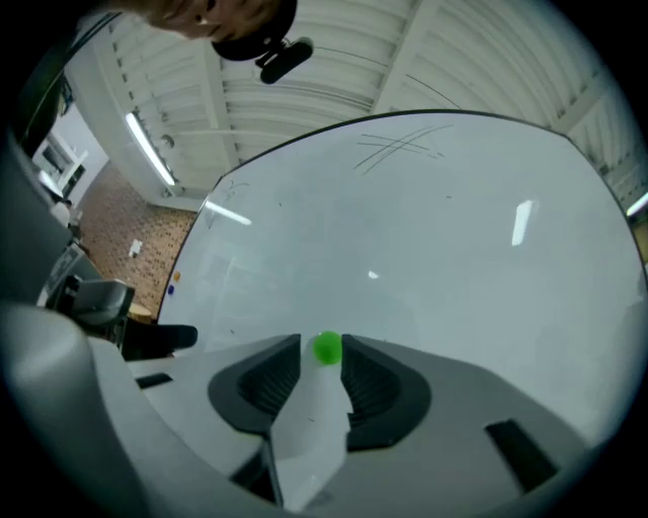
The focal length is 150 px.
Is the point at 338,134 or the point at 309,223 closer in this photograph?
the point at 309,223

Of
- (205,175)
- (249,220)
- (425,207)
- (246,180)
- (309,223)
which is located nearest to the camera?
(425,207)

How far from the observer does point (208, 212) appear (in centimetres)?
39.2

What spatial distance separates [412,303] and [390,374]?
0.08m

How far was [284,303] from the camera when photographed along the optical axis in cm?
16.4

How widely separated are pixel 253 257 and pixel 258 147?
2.01m

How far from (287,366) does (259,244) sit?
0.596ft

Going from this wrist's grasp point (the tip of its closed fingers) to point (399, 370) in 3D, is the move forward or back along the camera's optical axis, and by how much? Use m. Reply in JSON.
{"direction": "back", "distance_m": 0.053}

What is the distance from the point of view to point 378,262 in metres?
0.14

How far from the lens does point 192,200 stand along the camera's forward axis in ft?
7.25

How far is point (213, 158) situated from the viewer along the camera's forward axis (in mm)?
1640

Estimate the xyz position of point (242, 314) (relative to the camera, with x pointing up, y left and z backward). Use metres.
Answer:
(-0.075, 0.107, -0.181)

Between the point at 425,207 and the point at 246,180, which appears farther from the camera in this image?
the point at 246,180

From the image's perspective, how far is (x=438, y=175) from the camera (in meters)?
0.15

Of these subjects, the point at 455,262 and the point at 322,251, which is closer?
the point at 455,262

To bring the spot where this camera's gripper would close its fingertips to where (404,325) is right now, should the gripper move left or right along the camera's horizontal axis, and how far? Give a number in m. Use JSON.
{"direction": "right", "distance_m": 0.074}

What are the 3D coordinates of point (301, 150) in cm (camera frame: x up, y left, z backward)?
(25.2, 5.4, -31.5)

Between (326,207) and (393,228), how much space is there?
3.61 inches

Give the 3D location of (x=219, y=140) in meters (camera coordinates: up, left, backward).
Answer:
(1.312, 1.169, -1.256)

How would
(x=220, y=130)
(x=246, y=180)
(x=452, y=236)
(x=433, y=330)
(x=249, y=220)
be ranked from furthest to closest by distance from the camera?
(x=220, y=130) → (x=246, y=180) → (x=249, y=220) → (x=452, y=236) → (x=433, y=330)

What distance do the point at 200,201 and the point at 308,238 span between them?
3.15m

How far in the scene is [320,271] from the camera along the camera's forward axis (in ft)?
0.54

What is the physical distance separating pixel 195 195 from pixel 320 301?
3.47m

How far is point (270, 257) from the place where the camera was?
20.1 cm

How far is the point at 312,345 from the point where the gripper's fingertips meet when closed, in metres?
0.04

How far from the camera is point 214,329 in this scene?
0.19 meters

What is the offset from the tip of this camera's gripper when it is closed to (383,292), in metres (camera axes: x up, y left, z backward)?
(0.021, -0.060, -0.024)
